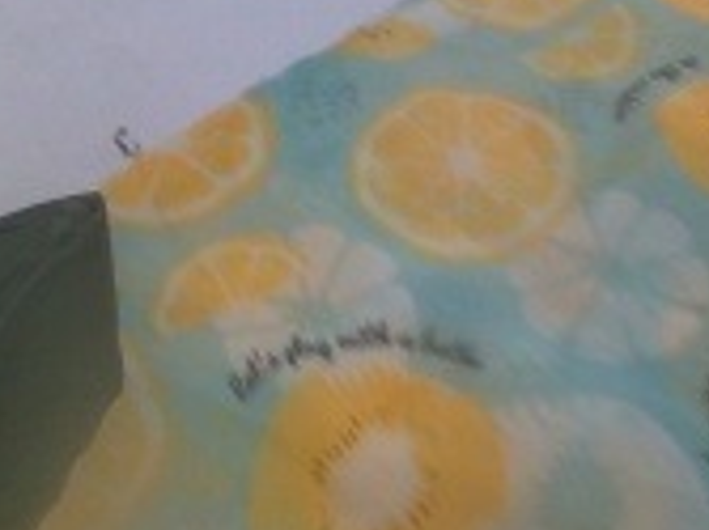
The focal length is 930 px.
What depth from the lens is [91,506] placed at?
6.90 inches

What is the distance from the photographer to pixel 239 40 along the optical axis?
263 millimetres

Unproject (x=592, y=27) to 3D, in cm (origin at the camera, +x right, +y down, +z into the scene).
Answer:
(6.5, -6.5, 24.2)

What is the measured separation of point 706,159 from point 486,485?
98mm

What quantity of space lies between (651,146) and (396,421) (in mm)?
95

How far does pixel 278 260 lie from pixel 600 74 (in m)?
0.097

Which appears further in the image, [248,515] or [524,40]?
[524,40]

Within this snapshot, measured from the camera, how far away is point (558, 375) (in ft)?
0.604

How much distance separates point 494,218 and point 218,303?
6.4cm

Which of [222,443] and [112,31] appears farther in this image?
[112,31]

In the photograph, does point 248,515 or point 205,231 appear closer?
point 248,515

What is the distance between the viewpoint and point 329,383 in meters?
0.186

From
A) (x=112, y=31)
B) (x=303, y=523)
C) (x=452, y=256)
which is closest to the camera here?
(x=303, y=523)

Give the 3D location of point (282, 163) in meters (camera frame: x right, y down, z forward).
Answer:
(-0.017, -0.025, 0.223)

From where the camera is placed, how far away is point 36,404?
0.080 metres

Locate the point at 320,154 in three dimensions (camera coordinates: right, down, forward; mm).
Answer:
(-8, -27, 224)

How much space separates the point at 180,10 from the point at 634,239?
0.153 m

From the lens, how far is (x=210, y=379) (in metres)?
0.190

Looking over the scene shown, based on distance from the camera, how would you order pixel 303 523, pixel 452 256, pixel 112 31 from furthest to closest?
pixel 112 31
pixel 452 256
pixel 303 523

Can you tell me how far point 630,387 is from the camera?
0.181 metres

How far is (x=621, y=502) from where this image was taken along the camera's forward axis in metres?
0.168

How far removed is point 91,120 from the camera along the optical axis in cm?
24.6

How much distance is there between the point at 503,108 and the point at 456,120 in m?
0.013
